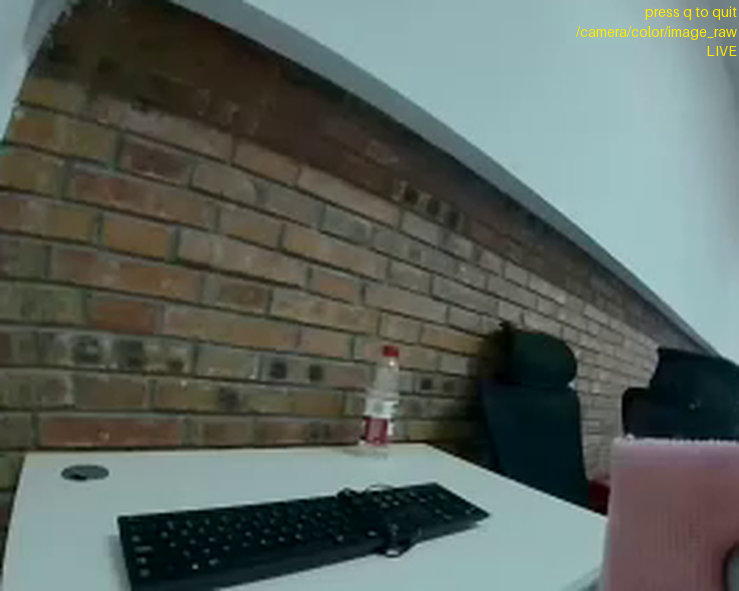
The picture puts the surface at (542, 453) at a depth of 100.1 cm.
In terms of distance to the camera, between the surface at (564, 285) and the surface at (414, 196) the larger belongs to the surface at (564, 285).
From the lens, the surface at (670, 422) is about 100.5 cm away.
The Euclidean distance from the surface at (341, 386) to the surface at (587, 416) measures 114.2 cm.
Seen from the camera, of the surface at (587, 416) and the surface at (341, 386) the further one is the surface at (587, 416).
